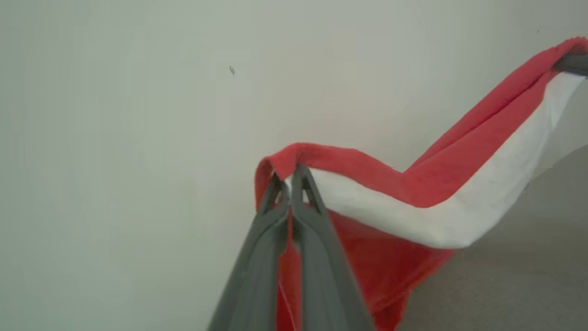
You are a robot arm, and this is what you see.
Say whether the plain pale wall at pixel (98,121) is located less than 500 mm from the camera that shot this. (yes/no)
Yes
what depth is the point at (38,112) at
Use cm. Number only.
20.3
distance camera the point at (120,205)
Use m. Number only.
0.249
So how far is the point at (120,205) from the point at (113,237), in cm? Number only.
3.3
